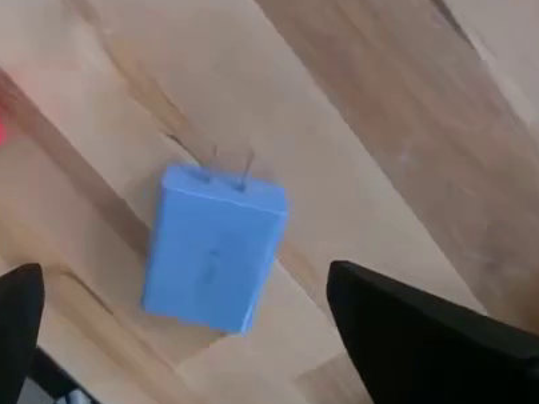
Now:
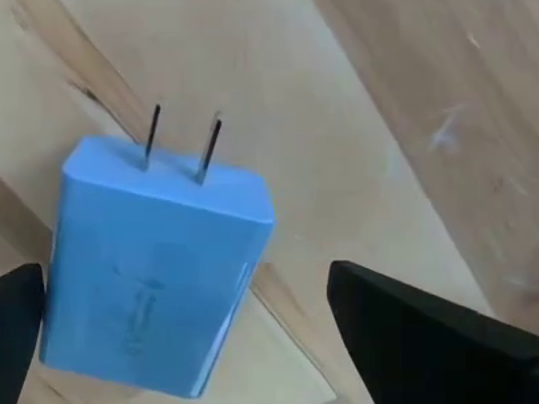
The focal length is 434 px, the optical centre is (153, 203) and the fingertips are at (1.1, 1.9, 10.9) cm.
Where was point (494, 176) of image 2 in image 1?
[447, 182]
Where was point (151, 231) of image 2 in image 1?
[215, 218]
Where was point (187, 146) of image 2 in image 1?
[234, 167]
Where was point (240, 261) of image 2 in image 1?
[269, 240]
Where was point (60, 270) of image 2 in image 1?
[158, 248]
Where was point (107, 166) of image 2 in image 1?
[186, 181]
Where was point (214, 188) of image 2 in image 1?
[252, 193]
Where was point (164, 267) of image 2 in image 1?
[224, 241]
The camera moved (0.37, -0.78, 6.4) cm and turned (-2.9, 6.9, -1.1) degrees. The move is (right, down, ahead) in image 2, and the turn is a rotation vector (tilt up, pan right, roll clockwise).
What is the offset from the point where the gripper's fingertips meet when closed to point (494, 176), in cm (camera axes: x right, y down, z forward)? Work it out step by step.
In image 1: (447, 182)
Lens distortion: small
Without the rotation = (447, 182) rotated by (2.9, -6.9, 1.1) degrees = (377, 167)
Parallax in x = 377 - 494 = -117 px
Pixels from centre = 377 - 153 = 224 px
Depth = (focal length * move right - pixels from centre * move ahead) / parallax = (434 * 0.37 - 224 * 6.4) / (-117) = (160.58 - 1433.6) / (-117) = -1273.02 / (-117) = 10.9 cm
Right of the camera = (x - centre x) * depth / focal length = (494 - 153) * 10.9 / 434 = 8.6 cm
Down from the camera = (y - centre y) * depth / focal length = (176 - 203) * 10.9 / 434 = -0.7 cm
Offset = (right, down, depth) - fingertips = (8.6, -0.7, 10.9) - (1.1, 1.9, 10.9) = (7.5, -2.6, 0.0) cm
Is that point where the fingertips would close? no
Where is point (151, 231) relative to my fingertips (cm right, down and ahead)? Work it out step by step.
In image 1: (215, 218)
Lens distortion: small
Without the rotation = (215, 218) rotated by (2.9, -6.9, 1.1) degrees = (162, 197)
Parallax in y = 197 - 231 = -34 px
Pixels from centre = 197 - 203 = -6 px
Depth = (focal length * move down - pixels from centre * move ahead) / parallax = (434 * (-0.78) - (-6) * 6.4) / (-34) = (-338.52 - (-38.4)) / (-34) = -300.12 / (-34) = 8.8 cm
Right of the camera = (x - centre x) * depth / focal length = (151 - 153) * 8.8 / 434 = 0.0 cm
Down from the camera = (y - centre y) * depth / focal length = (231 - 203) * 8.8 / 434 = 0.6 cm
Offset = (right, down, depth) - fingertips = (0.0, 0.6, 8.8) - (1.1, 1.9, 10.9) = (-1.1, -1.3, -2.1) cm
Is that point where the fingertips would close? no
